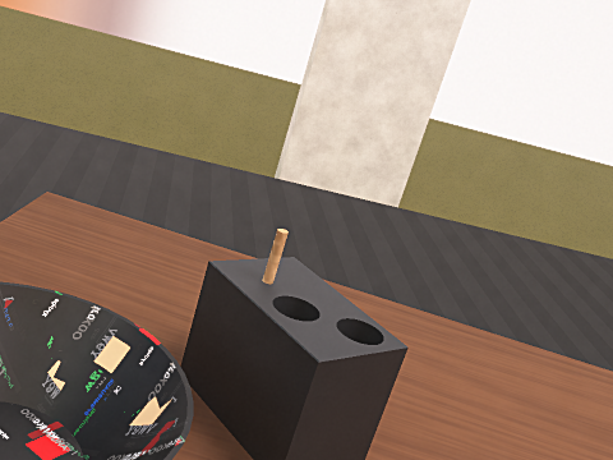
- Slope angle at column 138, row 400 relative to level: 49°
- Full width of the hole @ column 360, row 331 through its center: 0.024 metres
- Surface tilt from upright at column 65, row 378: 43°
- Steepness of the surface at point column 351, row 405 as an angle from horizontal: 90°
